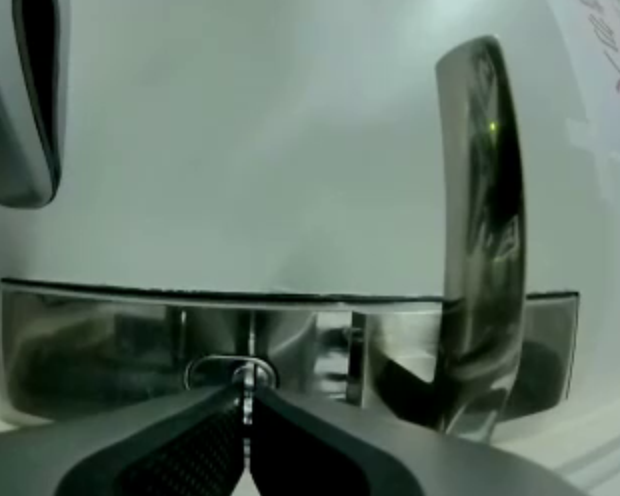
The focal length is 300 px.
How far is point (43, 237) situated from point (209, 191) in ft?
0.295

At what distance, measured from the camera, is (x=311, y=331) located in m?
0.125

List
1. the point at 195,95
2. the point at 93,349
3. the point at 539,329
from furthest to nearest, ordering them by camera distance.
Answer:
the point at 539,329
the point at 195,95
the point at 93,349

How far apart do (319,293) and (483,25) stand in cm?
20.9

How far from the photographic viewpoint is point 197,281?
0.423ft

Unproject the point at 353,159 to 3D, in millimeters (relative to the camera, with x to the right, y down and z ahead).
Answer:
(22, -44, 146)

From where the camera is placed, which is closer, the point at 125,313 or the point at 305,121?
the point at 125,313

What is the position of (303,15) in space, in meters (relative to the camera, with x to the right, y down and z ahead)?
(0.000, -0.132, 0.146)

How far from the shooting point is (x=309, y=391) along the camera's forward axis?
121mm

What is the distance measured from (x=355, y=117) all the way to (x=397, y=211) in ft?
0.171

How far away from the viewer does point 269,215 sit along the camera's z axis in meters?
0.137

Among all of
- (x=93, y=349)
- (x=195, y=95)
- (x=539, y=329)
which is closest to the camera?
(x=93, y=349)

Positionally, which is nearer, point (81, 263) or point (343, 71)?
point (81, 263)

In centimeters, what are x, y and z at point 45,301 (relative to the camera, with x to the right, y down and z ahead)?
(-12.6, 2.7, 11.1)

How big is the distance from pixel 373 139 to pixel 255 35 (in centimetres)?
8.5

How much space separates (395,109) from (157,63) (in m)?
0.129

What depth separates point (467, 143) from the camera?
3.36 inches

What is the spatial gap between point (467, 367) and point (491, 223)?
0.132ft

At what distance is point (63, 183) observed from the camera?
119mm

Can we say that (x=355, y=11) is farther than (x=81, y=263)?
Yes

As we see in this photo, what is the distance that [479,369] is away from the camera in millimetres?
77

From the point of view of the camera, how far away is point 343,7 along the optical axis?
0.150m

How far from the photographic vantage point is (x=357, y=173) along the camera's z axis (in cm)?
14.6
